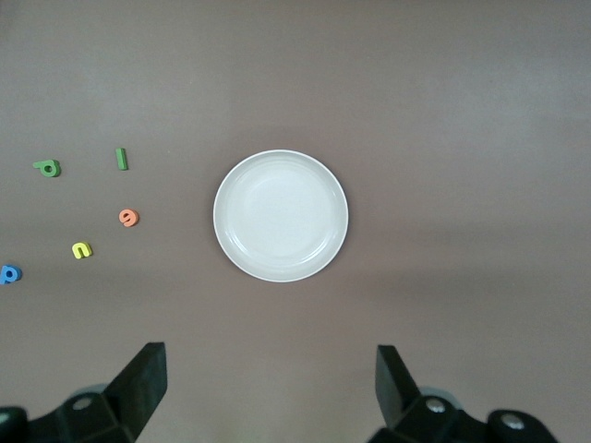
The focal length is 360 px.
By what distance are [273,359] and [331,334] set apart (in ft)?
0.346

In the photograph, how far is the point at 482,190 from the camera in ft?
1.773

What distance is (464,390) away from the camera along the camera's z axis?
609 mm

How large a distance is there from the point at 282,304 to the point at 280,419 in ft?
0.714

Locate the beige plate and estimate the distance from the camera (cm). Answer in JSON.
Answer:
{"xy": [230, 240], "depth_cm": 54.4}

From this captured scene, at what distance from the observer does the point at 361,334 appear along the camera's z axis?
1.928 feet

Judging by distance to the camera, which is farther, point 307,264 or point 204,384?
point 204,384

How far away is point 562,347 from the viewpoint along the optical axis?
0.591 meters

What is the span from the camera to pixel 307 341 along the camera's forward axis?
1.938ft

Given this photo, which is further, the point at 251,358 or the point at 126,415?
the point at 251,358

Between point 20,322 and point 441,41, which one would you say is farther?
point 20,322

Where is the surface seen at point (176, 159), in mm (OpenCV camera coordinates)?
(-180, -95, 532)

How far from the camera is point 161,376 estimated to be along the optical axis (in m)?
0.146

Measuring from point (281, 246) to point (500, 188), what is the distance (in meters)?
0.347

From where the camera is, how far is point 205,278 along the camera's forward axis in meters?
0.569

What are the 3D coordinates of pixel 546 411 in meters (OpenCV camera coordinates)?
(0.430, 0.327, 0.614)

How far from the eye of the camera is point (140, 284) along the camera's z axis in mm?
572

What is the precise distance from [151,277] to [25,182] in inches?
9.32
